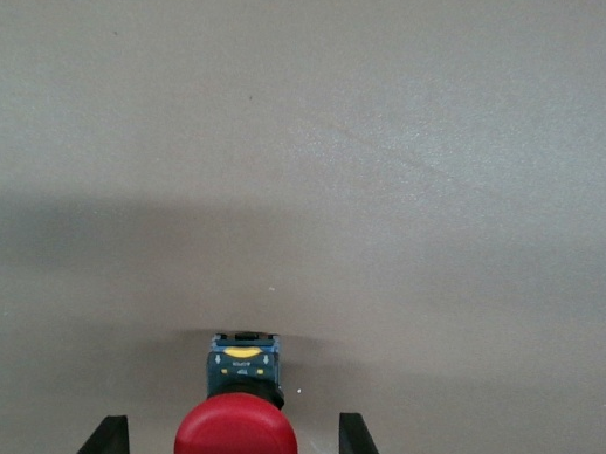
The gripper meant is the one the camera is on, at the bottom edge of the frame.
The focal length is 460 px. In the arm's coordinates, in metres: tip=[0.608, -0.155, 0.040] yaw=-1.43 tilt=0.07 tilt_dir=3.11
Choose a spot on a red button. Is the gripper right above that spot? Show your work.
Red button: pixel (235, 453)
Going straight down, the gripper lands at: (234, 432)
Error right in the image ≈ 0.002 m
Error up in the image ≈ 0.006 m (measured in the arm's xy plane; from this camera angle, the point appears below the landing spot)
Image right, in the arm's axes = (cos(yaw), sin(yaw)) = (cos(-1.43), sin(-1.43)) = (0.140, -0.990)
Image up, in the arm's axes = (-sin(yaw), cos(yaw)) = (0.990, 0.140)
Move = error right × image right + error up × image up = 0.002 × (0.140, -0.990) + 0.006 × (0.990, 0.140) = (0.006, -0.001) m
New position = tip + move = (0.608, -0.155) + (0.006, -0.001) = (0.614, -0.156) m
Distance to move = √(0.006² + (-0.001)²) = 0.006 m
Lined up (within 0.02 m)? 0.006 < 0.02, so yes
